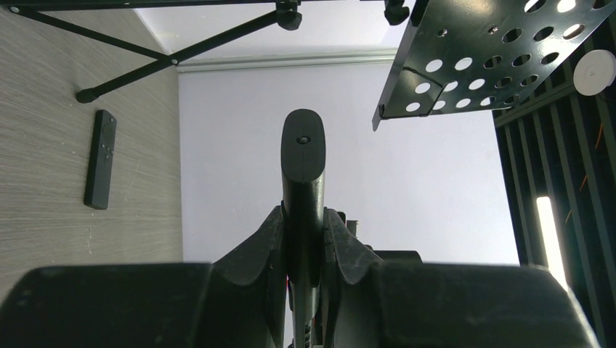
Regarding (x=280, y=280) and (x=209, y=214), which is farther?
(x=209, y=214)

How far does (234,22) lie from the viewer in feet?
2.429

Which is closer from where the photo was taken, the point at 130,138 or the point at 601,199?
the point at 130,138

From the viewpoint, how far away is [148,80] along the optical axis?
26.48 inches

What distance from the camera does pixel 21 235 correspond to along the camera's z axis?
0.325 m

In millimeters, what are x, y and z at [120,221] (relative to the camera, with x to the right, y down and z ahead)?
(-311, 78, 515)

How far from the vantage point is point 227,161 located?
86.6 cm

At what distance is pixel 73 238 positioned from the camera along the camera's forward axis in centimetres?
40.1

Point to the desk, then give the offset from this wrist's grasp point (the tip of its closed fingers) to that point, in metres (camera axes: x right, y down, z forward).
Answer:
[44,109], offset (-0.312, -0.097, 0.222)

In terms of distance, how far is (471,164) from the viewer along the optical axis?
923 millimetres

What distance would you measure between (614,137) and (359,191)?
179.0cm

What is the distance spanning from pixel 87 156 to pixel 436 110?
0.539 metres

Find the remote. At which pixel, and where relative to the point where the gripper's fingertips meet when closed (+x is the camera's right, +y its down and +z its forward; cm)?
(100,167), offset (-30.0, -2.9, 30.5)

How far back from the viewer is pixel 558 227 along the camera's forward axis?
6.660 ft

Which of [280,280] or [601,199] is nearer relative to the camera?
[280,280]

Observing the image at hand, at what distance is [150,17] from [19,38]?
1.303ft

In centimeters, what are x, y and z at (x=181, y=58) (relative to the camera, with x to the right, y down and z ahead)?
(-16.1, -14.8, 39.6)

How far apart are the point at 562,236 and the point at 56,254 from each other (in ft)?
8.462

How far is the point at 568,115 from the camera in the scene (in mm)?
1973
